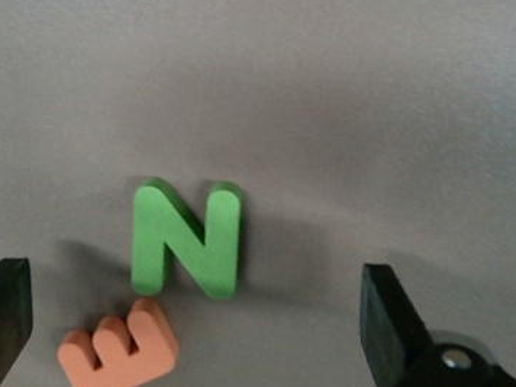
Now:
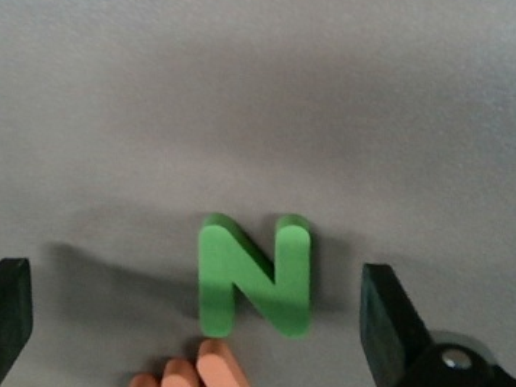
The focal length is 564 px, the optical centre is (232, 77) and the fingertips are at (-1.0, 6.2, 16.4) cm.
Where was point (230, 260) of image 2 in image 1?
[163, 222]
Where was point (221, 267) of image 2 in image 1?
[154, 228]
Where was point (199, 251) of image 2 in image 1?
[134, 211]
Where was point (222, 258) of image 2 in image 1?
[156, 219]
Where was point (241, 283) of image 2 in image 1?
[173, 244]
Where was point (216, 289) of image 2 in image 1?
[149, 248]
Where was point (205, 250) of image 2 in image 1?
[139, 210]
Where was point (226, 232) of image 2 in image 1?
[161, 194]
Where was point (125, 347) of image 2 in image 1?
[63, 304]
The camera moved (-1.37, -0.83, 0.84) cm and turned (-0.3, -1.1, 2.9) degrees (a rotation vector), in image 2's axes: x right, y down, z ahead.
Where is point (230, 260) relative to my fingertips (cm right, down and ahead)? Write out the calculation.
In image 1: (163, 222)
Lens distortion: small
Corrected for the turn = (163, 222) rotated by (0.3, 1.1, -2.9) degrees = (181, 222)
Disparity in x = 181 - 230 = -49 px
Pixels from centre = 181 - 232 = -51 px
Depth = (focal length * move right - pixels from centre * move ahead) / disparity = (564 * (-1.37) - (-51) * 0.84) / (-49) = (-772.68 - (-42.84)) / (-49) = -729.84 / (-49) = 14.9 cm
Right of the camera = (x - centre x) * depth / focal length = (230 - 232) * 14.9 / 564 = -0.1 cm
Down from the camera = (y - centre y) * depth / focal length = (260 - 77) * 14.9 / 564 = 4.8 cm
From the fingertips = (right, down, depth) - fingertips = (-0.1, 4.8, 14.9) - (-1.0, 6.2, 16.4) = (0.9, -1.4, -1.5) cm
Would the fingertips close on that exact spot? maybe
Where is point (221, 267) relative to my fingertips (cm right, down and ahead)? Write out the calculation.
In image 1: (154, 228)
Lens distortion: small
Corrected for the turn = (154, 228) rotated by (0.3, 1.1, -2.9) degrees = (173, 228)
Disparity in x = 173 - 221 = -48 px
Pixels from centre = 173 - 232 = -59 px
Depth = (focal length * move right - pixels from centre * move ahead) / disparity = (564 * (-1.37) - (-59) * 0.84) / (-48) = (-772.68 - (-49.56)) / (-48) = -723.12 / (-48) = 15.1 cm
Right of the camera = (x - centre x) * depth / focal length = (221 - 232) * 15.1 / 564 = -0.3 cm
Down from the camera = (y - centre y) * depth / focal length = (267 - 77) * 15.1 / 564 = 5.1 cm
From the fingertips = (right, down, depth) - fingertips = (-0.3, 5.1, 15.1) - (-1.0, 6.2, 16.4) = (0.7, -1.1, -1.3) cm
Would the fingertips close on that exact spot? maybe
